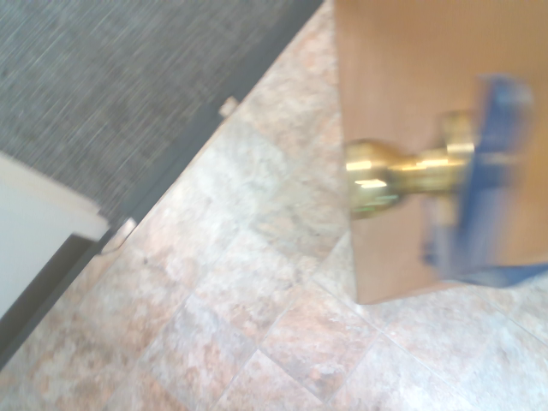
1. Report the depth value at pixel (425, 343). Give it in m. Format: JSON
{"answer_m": 1.137}
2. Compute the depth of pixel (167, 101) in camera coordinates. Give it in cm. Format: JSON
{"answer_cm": 128.0}
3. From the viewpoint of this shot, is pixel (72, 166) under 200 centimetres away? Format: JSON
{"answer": true}
